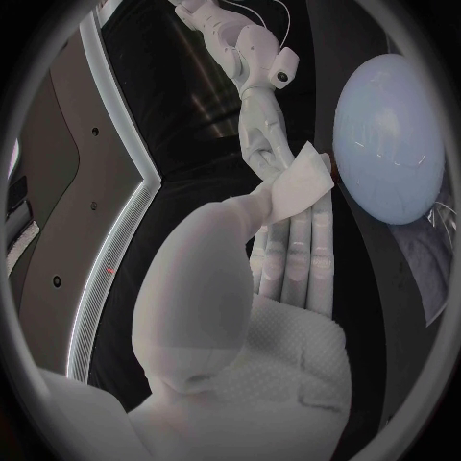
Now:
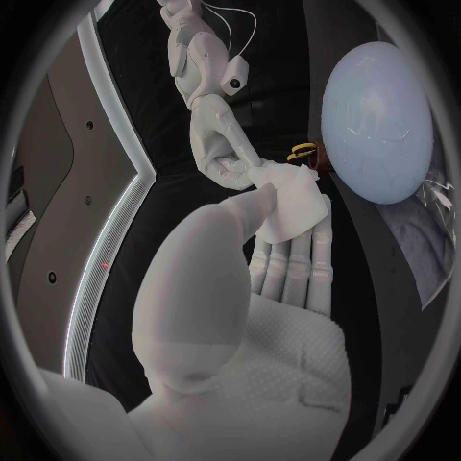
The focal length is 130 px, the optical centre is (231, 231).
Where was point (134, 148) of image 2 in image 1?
[140, 154]
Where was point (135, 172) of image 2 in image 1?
[141, 178]
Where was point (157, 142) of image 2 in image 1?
[163, 149]
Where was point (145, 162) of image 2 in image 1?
[151, 169]
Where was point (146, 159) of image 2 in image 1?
[152, 166]
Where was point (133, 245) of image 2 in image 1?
[139, 251]
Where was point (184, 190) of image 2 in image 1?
[190, 197]
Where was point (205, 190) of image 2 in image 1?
[210, 196]
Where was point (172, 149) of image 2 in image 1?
[177, 155]
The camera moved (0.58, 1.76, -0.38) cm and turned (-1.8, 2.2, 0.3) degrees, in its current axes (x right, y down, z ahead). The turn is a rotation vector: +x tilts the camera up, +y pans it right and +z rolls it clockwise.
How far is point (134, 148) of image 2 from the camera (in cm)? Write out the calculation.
Same point in image 1: (140, 154)
Lens distortion: too large to triangulate
Estimated depth ≈ 106.7 cm
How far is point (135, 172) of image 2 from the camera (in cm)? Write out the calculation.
Same point in image 1: (141, 178)
Lens distortion: too large to triangulate
Estimated depth ≈ 112.6 cm
